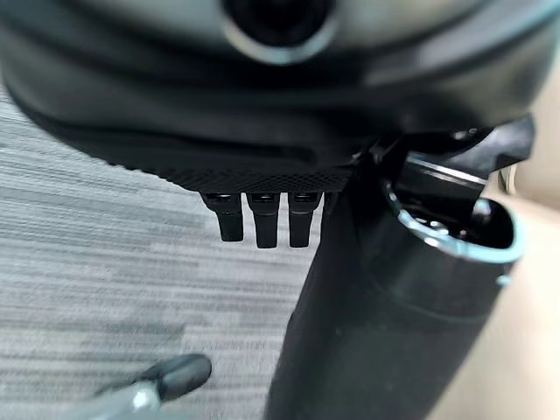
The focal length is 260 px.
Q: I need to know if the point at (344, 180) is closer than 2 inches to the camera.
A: No.
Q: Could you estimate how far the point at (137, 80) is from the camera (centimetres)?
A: 4.8 centimetres.
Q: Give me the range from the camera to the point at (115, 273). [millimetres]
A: 550 millimetres.
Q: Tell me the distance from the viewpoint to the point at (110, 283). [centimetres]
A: 54.3 centimetres.
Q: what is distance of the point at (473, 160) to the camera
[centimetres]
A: 6.3 centimetres.
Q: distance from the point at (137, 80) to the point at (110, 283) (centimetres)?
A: 62.3 centimetres.
